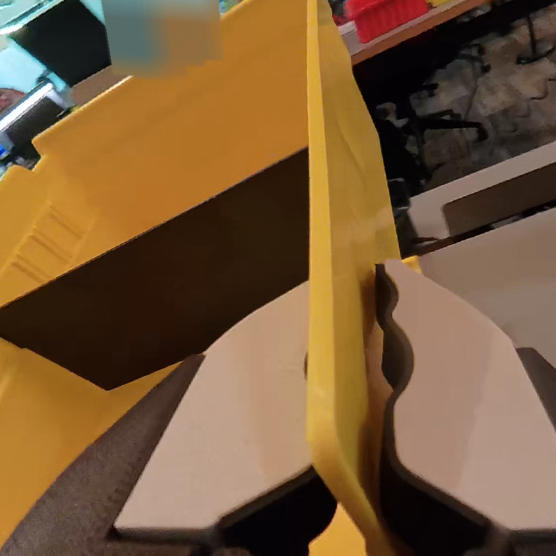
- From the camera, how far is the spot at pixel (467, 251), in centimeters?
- approx. 59.5 cm
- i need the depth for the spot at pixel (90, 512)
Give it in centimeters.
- approx. 7.0 cm
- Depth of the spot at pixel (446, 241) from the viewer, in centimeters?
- approx. 64.0 cm
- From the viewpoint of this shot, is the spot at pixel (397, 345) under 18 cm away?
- yes
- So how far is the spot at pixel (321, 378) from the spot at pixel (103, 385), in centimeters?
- approx. 23.9 cm
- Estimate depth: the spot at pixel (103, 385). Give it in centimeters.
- approx. 29.2 cm
